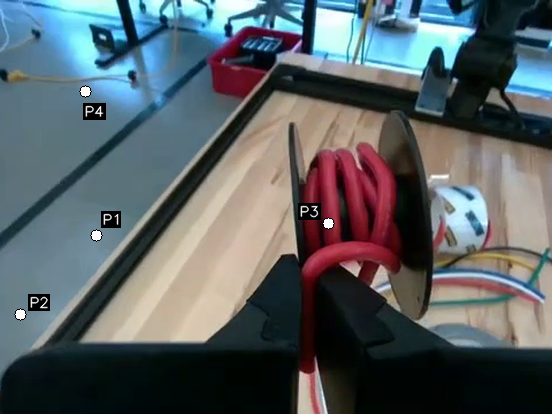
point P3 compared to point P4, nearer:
point P3
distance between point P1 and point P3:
1.7 metres
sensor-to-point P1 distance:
1.6 metres
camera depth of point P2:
1.3 metres
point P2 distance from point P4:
1.6 metres
